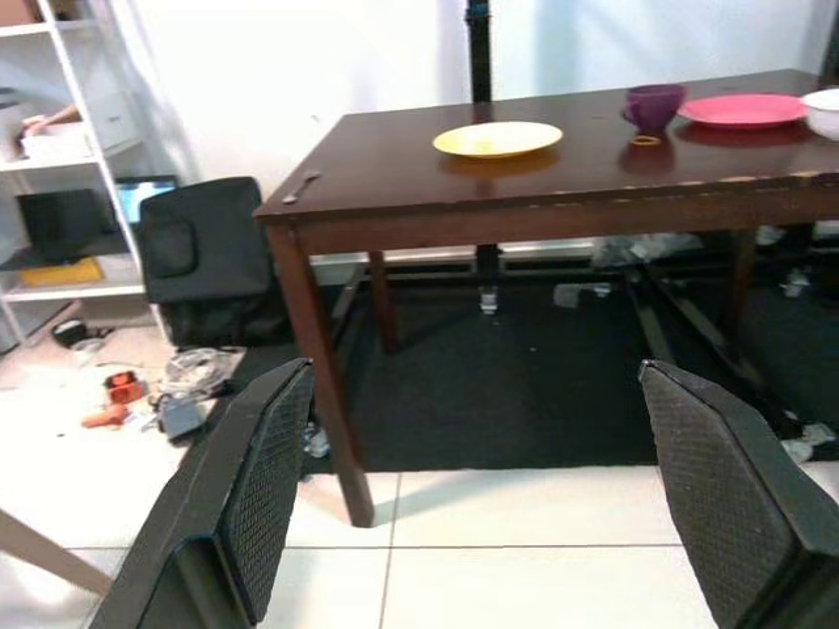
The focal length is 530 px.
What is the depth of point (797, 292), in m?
1.394
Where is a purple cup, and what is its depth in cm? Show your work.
Position in the image: (652, 105)
Endpoints: (623, 110), (677, 110)
Size in the image = 677 - 623 = 54 px
Real size ≈ 7.7 cm
Distance from the camera = focal length · real size / size in the image = 530 · 7.7 / 54 = 75.6 cm
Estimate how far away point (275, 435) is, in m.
0.086
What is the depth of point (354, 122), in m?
1.091
